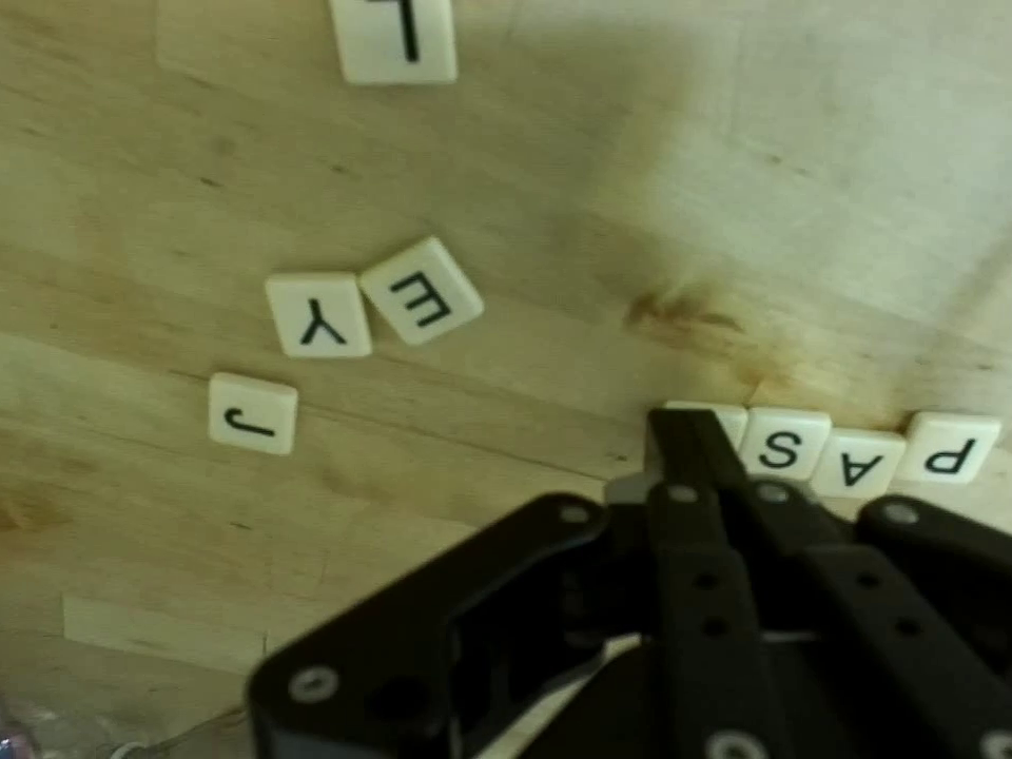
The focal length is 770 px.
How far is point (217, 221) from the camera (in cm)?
15.1
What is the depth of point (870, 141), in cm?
13.8
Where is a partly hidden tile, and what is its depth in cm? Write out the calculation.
Position in the image: (787, 433)
Edges: (743, 438), (823, 447)
Span in pixels = sqrt((823 - 743)**2 + (447 - 438)**2) = 81 px
Real span ~ 1.8 cm
Depth = focal length * real span / span in pixels = 770 * 1.8 / 81 = 17.1 cm
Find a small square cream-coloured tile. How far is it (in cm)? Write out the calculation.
Position in the image: (253, 404)
Edges: (209, 405), (296, 423)
Span in pixels = sqrt((296 - 209)**2 + (423 - 405)**2) = 89 px
Real span ~ 1.9 cm
Depth = focal length * real span / span in pixels = 770 * 1.9 / 89 = 16.4 cm
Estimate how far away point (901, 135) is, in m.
0.137
